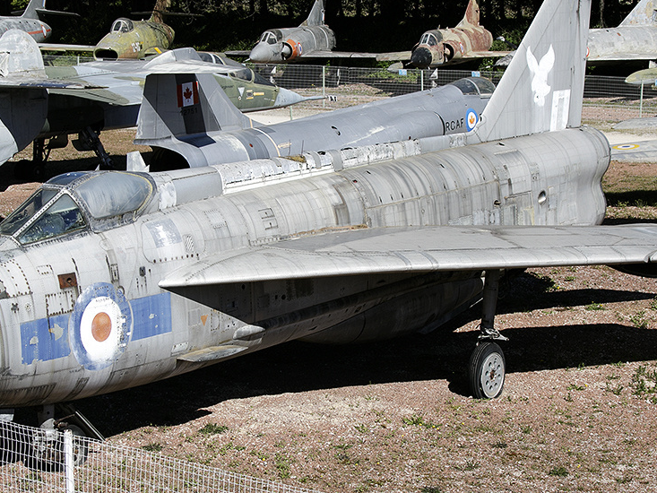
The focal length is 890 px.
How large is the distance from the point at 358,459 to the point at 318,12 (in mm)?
37216

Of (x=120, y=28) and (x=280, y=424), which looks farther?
(x=120, y=28)

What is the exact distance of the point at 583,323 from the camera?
14.0 metres

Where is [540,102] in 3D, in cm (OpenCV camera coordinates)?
(346, -234, 1451)

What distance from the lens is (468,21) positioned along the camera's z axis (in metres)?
41.6

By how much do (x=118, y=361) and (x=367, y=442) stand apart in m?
3.05

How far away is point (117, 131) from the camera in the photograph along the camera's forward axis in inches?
1329

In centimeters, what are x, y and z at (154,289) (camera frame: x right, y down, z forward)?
(-184, 46, 946)

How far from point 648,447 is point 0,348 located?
23.1 ft

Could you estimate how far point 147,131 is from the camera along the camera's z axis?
1606 centimetres

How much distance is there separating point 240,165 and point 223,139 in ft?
13.2

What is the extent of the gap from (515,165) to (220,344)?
5.71m

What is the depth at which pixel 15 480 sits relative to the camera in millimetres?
9181

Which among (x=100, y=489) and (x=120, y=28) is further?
(x=120, y=28)

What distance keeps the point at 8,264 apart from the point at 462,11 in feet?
149

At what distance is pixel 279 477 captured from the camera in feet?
31.1

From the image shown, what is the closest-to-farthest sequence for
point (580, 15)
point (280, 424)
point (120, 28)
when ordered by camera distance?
point (280, 424)
point (580, 15)
point (120, 28)

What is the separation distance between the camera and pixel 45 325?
28.7 feet

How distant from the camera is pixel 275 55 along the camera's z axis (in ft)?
133

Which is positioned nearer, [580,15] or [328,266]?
[328,266]

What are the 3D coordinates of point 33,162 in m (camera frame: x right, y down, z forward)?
(-8.32, -2.36, 25.19)

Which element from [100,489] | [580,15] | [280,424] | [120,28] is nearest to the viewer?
[100,489]

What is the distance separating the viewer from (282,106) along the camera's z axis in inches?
1031
